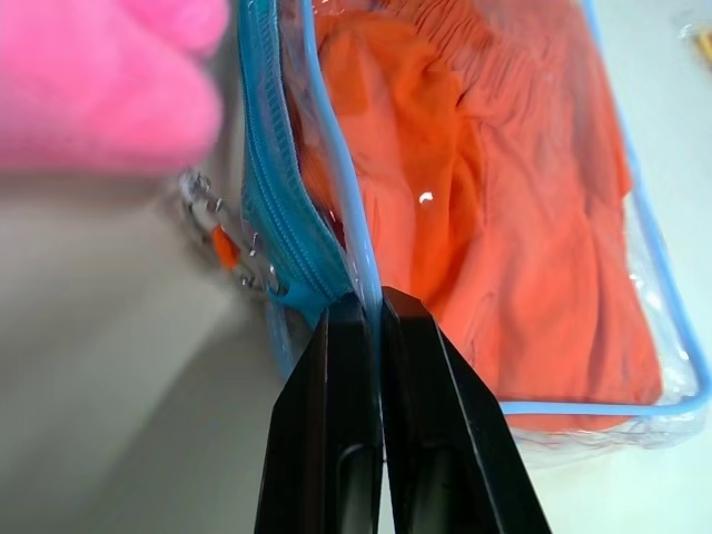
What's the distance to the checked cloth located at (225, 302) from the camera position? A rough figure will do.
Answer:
checked cloth not found
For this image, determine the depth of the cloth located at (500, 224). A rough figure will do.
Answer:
138 millimetres
